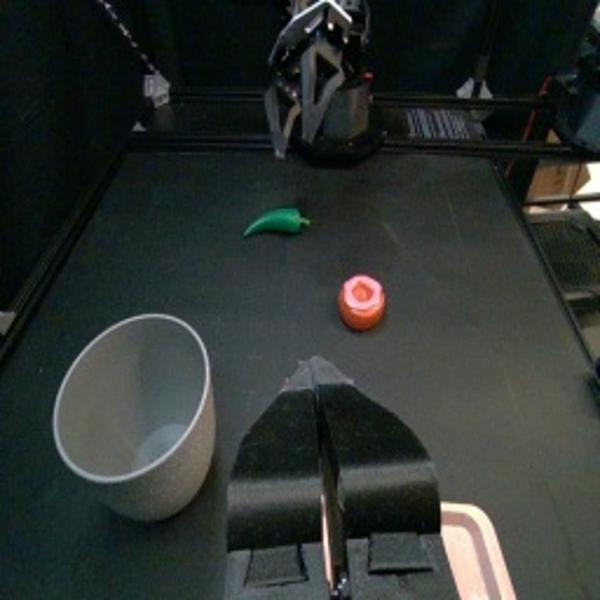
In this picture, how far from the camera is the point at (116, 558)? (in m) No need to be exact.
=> About 0.33 m.
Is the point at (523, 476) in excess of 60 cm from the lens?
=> No
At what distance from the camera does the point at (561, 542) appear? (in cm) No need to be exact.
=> 32 cm or so.
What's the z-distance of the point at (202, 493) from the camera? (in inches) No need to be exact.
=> Estimated at 14 in.
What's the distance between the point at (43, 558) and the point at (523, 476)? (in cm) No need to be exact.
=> They're about 45 cm apart.
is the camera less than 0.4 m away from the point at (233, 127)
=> No
